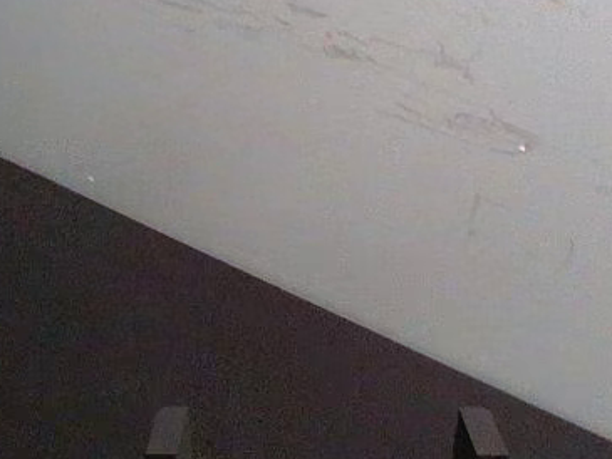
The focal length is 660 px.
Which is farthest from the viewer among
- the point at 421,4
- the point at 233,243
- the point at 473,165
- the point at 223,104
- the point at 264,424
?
the point at 233,243

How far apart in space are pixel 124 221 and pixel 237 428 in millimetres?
187

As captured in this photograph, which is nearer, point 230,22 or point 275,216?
point 230,22

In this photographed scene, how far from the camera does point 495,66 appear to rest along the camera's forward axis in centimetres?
37.5

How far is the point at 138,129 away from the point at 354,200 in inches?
6.19

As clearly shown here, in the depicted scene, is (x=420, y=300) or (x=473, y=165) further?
(x=420, y=300)

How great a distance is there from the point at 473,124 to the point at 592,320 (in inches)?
5.77

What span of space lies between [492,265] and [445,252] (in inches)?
1.19

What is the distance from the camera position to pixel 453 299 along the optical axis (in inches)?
17.21

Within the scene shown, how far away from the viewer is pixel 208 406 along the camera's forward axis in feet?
1.119

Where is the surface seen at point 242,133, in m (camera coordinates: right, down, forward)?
(-0.042, -0.064, 0.434)

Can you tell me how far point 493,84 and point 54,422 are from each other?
0.960 ft

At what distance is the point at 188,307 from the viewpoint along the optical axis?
0.407m

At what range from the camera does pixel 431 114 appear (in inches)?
15.56

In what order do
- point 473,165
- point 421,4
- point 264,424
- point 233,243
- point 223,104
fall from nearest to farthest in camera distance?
point 264,424 → point 421,4 → point 473,165 → point 223,104 → point 233,243

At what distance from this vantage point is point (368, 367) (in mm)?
410

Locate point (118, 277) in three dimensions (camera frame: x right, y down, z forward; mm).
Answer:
(-116, 29, 407)

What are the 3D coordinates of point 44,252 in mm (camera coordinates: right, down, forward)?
(-161, 14, 403)

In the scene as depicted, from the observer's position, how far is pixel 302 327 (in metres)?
0.425

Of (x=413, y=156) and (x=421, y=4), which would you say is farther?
(x=413, y=156)

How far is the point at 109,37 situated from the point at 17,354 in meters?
0.218

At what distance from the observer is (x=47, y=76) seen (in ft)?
1.496

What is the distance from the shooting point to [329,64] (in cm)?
40.1
